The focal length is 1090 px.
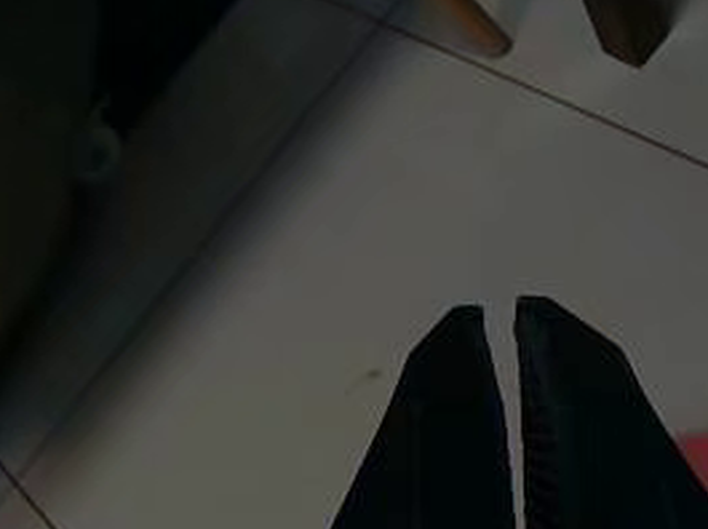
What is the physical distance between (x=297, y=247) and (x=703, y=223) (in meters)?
0.342

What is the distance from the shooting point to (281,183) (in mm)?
979

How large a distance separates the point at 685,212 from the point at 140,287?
0.495 metres

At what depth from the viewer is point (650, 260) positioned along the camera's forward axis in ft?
2.563

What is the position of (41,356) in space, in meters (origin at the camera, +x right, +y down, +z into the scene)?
(-0.292, 0.085, 1.029)

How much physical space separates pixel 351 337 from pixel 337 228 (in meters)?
0.104

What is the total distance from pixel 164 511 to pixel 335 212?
0.929 feet

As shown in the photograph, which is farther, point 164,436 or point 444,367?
point 164,436

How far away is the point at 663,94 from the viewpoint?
835mm

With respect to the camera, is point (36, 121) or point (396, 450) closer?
point (396, 450)

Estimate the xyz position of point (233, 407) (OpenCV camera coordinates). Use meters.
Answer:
(-0.097, 0.115, 0.897)

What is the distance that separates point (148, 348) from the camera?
0.969 m

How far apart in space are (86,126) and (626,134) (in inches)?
19.70

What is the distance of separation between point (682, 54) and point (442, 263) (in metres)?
0.253

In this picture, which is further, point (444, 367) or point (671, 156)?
point (671, 156)

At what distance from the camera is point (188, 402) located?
922mm

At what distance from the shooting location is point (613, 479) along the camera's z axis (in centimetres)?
7.7

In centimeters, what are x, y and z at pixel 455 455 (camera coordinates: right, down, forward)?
(0.7, 1.4, 8.0)

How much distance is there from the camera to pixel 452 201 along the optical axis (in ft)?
2.895

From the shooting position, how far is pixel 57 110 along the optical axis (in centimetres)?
94.7

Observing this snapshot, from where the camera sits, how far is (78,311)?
1.030 meters
